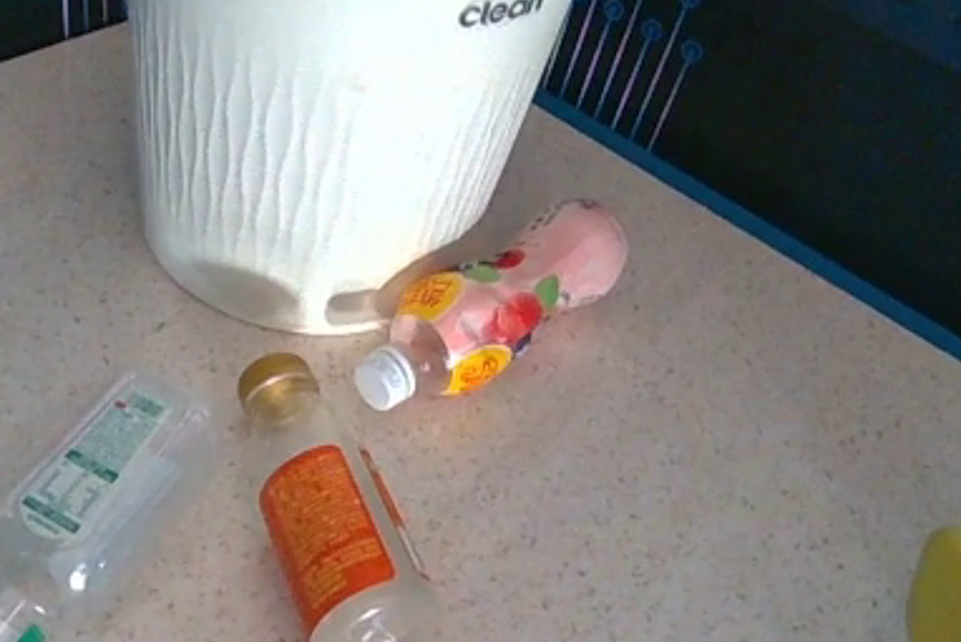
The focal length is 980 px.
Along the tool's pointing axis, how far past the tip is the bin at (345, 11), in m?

0.355 m from the fingertips.

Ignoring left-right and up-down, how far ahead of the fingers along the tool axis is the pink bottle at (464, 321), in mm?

383 mm from the fingertips.

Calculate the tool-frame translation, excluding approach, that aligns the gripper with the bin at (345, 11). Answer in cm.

The sideways and vertical offset from the gripper's axis to the bin at (345, 11) is 3.6 cm to the left and 4.2 cm down.

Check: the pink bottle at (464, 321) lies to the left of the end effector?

No

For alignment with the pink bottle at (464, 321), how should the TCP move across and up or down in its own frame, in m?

Move the gripper 0.021 m to the right and 0.219 m down.

